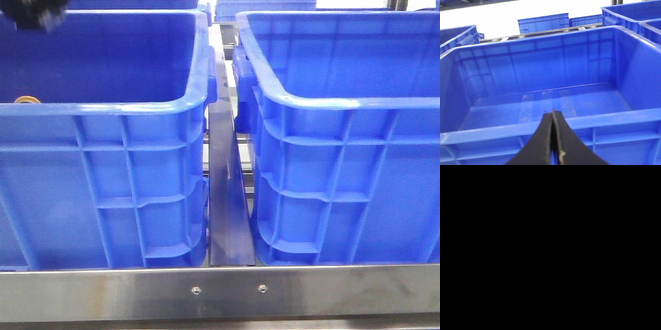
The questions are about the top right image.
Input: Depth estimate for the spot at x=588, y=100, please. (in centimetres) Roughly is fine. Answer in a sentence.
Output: The spot at x=588, y=100 sits 43 centimetres from the camera.
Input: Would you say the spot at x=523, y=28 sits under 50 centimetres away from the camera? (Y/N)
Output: N
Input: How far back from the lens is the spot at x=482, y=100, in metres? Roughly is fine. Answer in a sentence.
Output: From the lens, the spot at x=482, y=100 is about 0.48 metres away.
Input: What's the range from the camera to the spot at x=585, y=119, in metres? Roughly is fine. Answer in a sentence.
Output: Looking through the camera, the spot at x=585, y=119 is about 0.15 metres away.
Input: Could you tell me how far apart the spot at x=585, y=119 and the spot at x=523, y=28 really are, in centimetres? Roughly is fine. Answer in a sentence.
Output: The Euclidean distance from the spot at x=585, y=119 to the spot at x=523, y=28 measures 128 centimetres.
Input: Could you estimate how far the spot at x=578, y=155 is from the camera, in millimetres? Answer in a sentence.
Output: Looking through the camera, the spot at x=578, y=155 is about 67 millimetres away.
